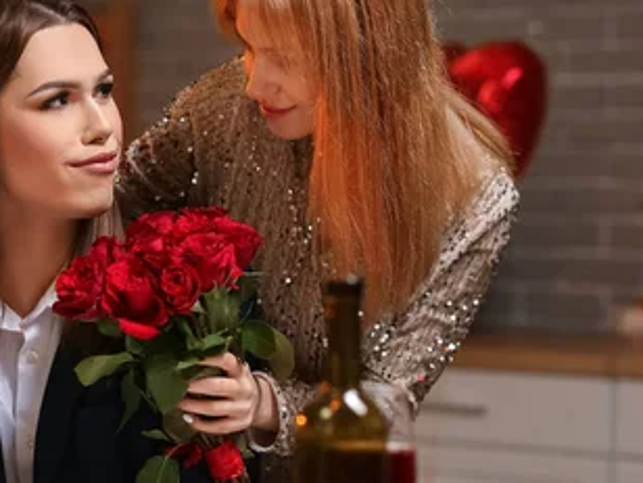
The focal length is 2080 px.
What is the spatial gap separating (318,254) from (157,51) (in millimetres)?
2817

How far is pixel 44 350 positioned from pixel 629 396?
1.95 m

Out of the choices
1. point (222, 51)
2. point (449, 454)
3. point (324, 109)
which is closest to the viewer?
point (324, 109)

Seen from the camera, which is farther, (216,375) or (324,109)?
(324,109)

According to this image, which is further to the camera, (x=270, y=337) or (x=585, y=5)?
(x=585, y=5)

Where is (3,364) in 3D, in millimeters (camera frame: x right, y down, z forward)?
(-338, 131, 2203)

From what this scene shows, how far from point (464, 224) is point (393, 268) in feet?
0.38

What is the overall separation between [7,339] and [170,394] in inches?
14.1

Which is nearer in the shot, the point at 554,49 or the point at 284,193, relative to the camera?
the point at 284,193

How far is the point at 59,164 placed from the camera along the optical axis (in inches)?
84.3

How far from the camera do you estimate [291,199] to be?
2505mm

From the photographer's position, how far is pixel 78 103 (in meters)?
2.18

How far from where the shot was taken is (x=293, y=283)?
8.14 feet

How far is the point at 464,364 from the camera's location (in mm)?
4120

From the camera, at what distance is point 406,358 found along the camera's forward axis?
2415mm

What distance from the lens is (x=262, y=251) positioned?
252cm

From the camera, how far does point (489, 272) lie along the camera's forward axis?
250 centimetres

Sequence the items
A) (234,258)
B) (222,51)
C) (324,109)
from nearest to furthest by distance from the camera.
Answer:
(234,258)
(324,109)
(222,51)

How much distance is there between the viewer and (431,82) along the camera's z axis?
96.9 inches

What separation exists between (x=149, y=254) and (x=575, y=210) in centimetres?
280

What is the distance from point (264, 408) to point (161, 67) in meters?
3.23

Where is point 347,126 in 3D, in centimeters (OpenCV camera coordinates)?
(3, -13, 238)

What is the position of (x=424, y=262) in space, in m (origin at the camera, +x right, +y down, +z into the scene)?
(0.12, 0.02, 2.42)
